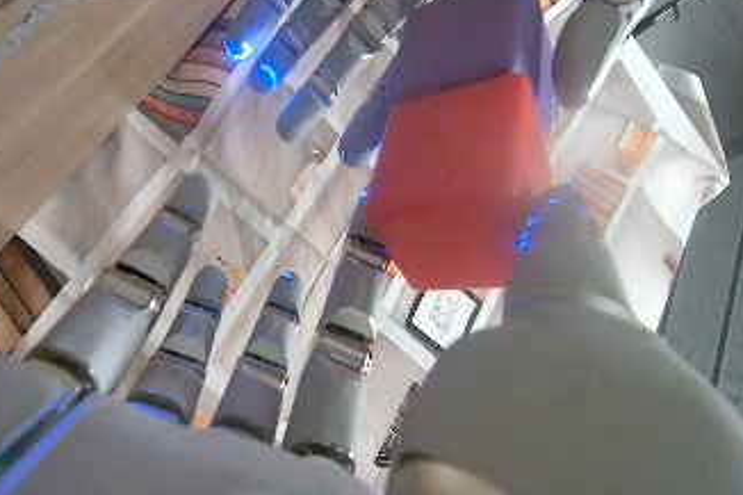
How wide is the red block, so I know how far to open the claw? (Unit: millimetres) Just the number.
45
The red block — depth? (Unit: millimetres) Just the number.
126
